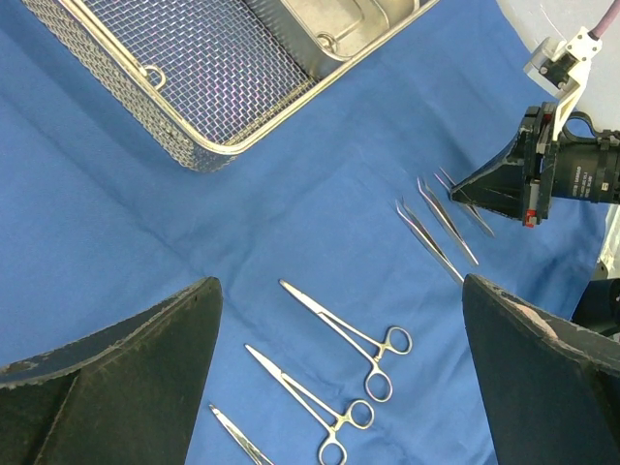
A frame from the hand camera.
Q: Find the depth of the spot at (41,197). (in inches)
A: 11.5
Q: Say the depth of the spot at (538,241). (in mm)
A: 493
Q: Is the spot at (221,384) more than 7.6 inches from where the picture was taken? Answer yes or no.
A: Yes.
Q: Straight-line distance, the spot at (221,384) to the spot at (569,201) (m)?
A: 0.497
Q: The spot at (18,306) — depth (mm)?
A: 273
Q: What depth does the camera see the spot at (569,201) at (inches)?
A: 21.2
